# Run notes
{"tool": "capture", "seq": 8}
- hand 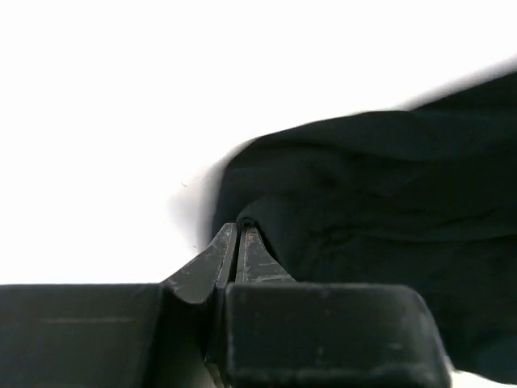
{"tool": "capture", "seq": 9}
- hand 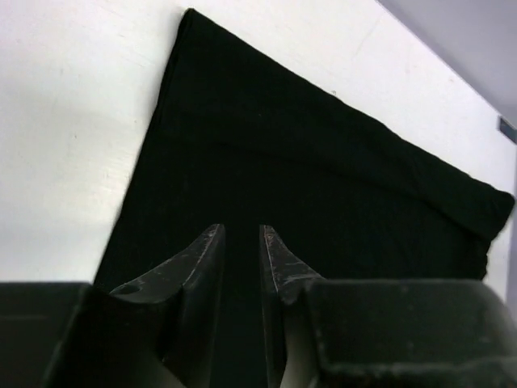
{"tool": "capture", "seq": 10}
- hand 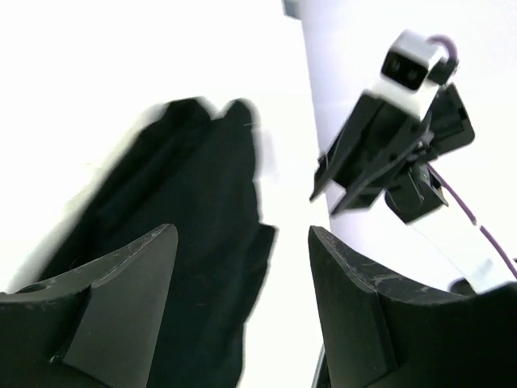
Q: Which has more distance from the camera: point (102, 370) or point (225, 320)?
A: point (225, 320)
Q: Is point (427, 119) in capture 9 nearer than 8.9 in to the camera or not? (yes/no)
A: no
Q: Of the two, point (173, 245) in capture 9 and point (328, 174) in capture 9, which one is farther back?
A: point (328, 174) in capture 9
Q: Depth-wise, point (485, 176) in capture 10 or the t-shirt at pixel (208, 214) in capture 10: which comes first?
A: the t-shirt at pixel (208, 214) in capture 10
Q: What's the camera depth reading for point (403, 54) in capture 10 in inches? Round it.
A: 11 in
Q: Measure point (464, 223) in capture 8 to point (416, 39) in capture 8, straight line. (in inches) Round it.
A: 8 in
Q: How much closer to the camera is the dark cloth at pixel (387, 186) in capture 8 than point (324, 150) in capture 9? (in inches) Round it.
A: 3 in
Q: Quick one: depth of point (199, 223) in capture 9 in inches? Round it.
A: 12 in
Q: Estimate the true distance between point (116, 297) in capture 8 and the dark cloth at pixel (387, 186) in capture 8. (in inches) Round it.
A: 13 in
